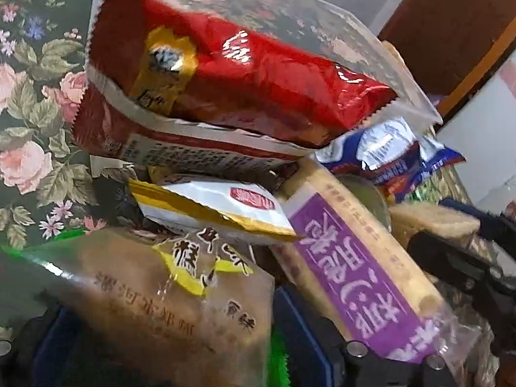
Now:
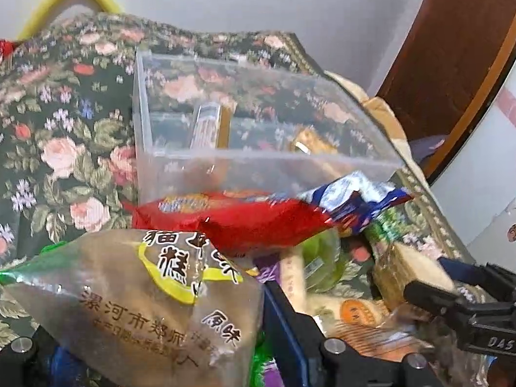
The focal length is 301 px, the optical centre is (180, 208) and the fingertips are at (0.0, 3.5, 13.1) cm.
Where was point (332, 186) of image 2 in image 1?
[370, 133]
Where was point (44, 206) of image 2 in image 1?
out of view
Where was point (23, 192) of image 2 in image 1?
out of view
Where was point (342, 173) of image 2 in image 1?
[378, 118]
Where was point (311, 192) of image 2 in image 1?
[341, 141]
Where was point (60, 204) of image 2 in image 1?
out of view
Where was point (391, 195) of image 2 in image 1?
[440, 154]
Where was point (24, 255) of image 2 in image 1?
out of view
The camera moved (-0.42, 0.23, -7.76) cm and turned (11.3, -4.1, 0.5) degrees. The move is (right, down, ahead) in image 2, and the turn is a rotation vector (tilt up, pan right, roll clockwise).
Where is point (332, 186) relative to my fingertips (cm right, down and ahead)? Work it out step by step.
Match in image 1: (370, 133)
Lens distortion: too large to triangulate
Depth by eye ≈ 21.2 cm
Right of the camera ≈ 11.8 cm
Down from the camera ≈ -1.7 cm
Offset = (right, down, depth) - fingertips = (11.8, -1.7, 21.2) - (0.0, 3.5, 13.1) = (11.8, -5.2, 8.1) cm
Between the fingers? no
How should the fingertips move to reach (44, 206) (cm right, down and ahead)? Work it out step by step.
Match in image 1: out of view, so can't triangulate
Depth by eye ≈ 23.5 cm
Right of the camera ≈ -11.5 cm
Down from the camera ≈ -0.2 cm
Offset = (right, down, depth) - fingertips = (-11.5, -0.2, 23.5) - (0.0, 3.5, 13.1) = (-11.5, -3.7, 10.4) cm
Between the fingers? no
